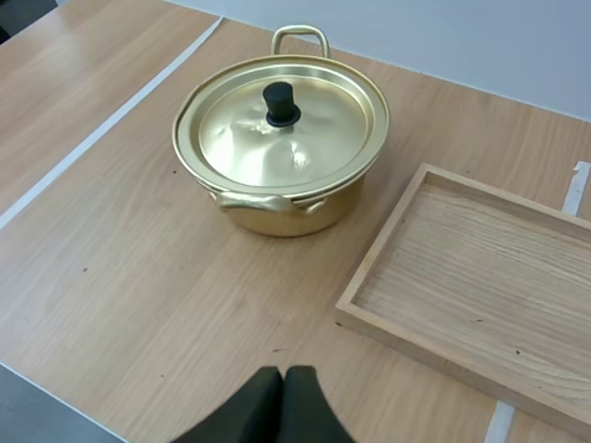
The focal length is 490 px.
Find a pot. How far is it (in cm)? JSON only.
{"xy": [278, 191], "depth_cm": 33.8}
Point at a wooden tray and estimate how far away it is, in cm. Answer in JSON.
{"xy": [548, 314], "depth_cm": 35.3}
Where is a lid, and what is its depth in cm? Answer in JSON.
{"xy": [312, 135], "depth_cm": 36.8}
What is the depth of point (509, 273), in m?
0.373
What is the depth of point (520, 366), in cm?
33.2
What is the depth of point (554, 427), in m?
0.316
